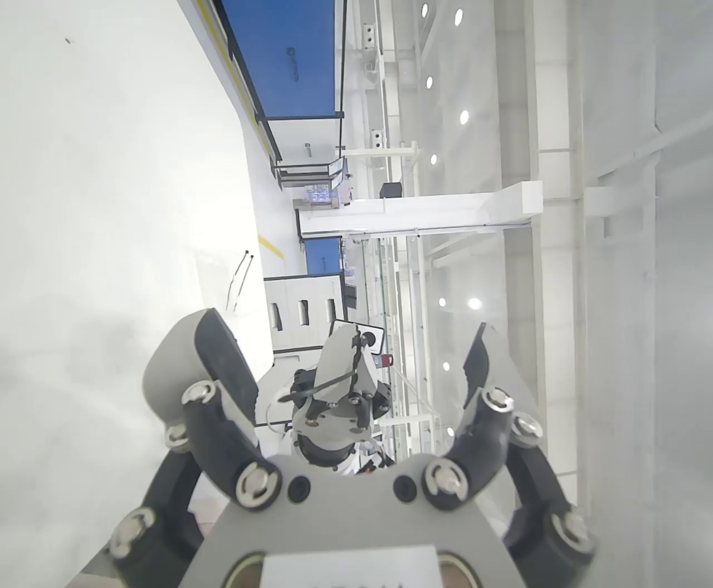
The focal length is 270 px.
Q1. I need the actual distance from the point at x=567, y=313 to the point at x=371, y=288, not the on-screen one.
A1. 2.82 m.

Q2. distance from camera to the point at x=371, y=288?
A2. 4.62 m.

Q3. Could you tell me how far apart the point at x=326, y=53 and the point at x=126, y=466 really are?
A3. 2.72 m.

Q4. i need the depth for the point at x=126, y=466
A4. 0.20 m.

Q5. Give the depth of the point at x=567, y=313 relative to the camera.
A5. 2.34 m.

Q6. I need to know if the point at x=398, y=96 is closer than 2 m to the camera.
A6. No.

